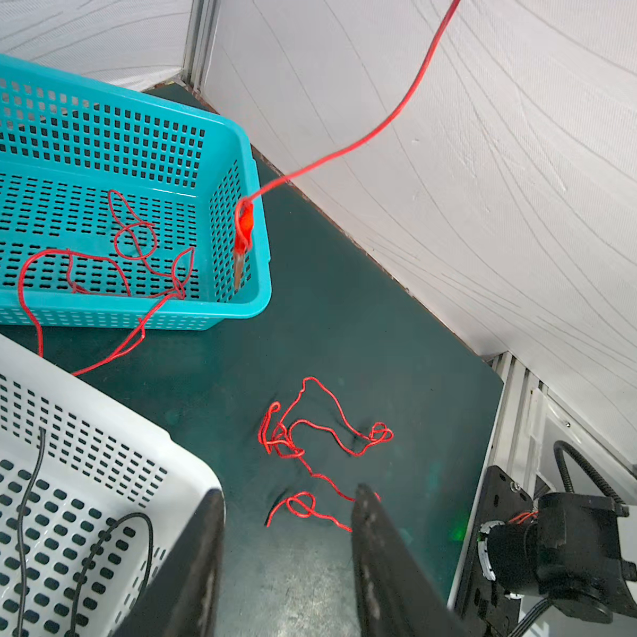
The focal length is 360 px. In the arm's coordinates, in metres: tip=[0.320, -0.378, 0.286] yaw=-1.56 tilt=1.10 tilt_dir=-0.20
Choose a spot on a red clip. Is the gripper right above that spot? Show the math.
Red clip: pixel (244, 223)
Going straight down, the gripper lands at: (166, 546)
Error right in the picture ≈ 0.018 m
Error up in the picture ≈ 0.267 m
Picture right, in the arm's axes = (cos(yaw), sin(yaw)) = (cos(-1.56), sin(-1.56)) = (0.011, -1.000)
Picture up, in the arm's axes = (-sin(yaw), cos(yaw)) = (1.000, 0.011)
Move = error right × picture right + error up × picture up = 0.018 × (0.011, -1.000) + 0.267 × (1.000, 0.011) = (0.267, -0.015) m
Target = tip + move = (0.320, -0.378) + (0.267, -0.015) = (0.587, -0.393) m
Length of the move = √(0.267² + (-0.015)²) = 0.267 m
Lined up (within 0.02 m)? 0.267 ≥ 0.02, so no
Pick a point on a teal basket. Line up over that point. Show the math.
Teal basket: pixel (213, 315)
Going straight down, the gripper lands at: (166, 546)
Error right in the picture ≈ -0.001 m
Error up in the picture ≈ 0.157 m
Picture right, in the arm's axes = (cos(yaw), sin(yaw)) = (cos(-1.56), sin(-1.56)) = (0.011, -1.000)
Picture up, in the arm's axes = (-sin(yaw), cos(yaw)) = (1.000, 0.011)
Move = error right × picture right + error up × picture up = -0.001 × (0.011, -1.000) + 0.157 × (1.000, 0.011) = (0.157, 0.003) m
Target = tip + move = (0.320, -0.378) + (0.157, 0.003) = (0.477, -0.375) m
Length of the move = √(0.157² + 0.003²) = 0.157 m
Lined up already (within 0.02 m)? 0.157 ≥ 0.02, so no
